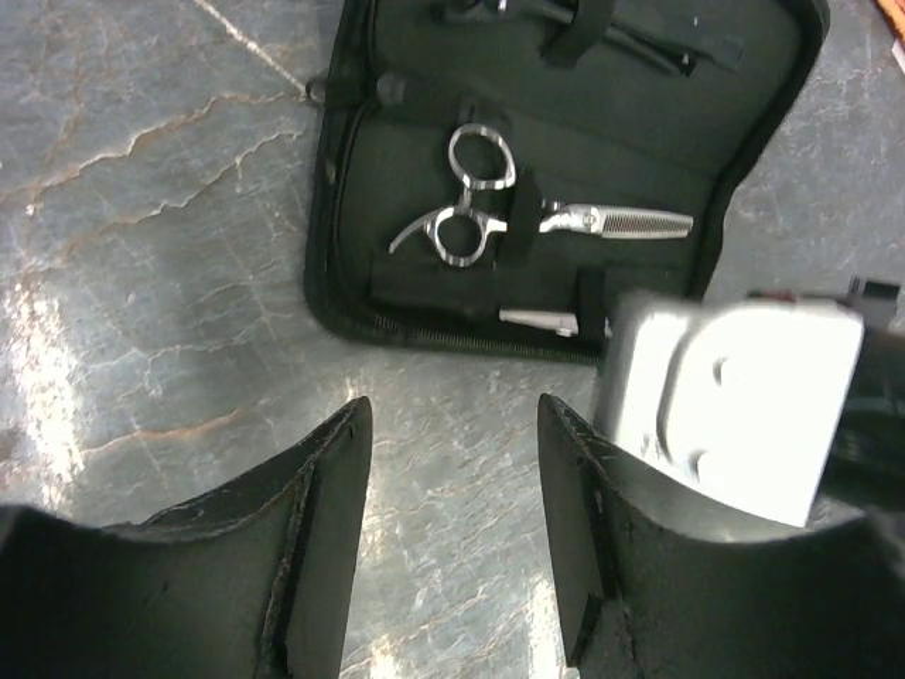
the silver scissors near column 596, row 219 offset left or right of the jaws: right 66 mm
forward TCP travel left to the silver scissors near column 596, row 219: 132 mm
fingertip plane to the case near column 645, row 105: 176 mm
L/R offset from the jaws to the case near column 645, row 105: right 91 mm
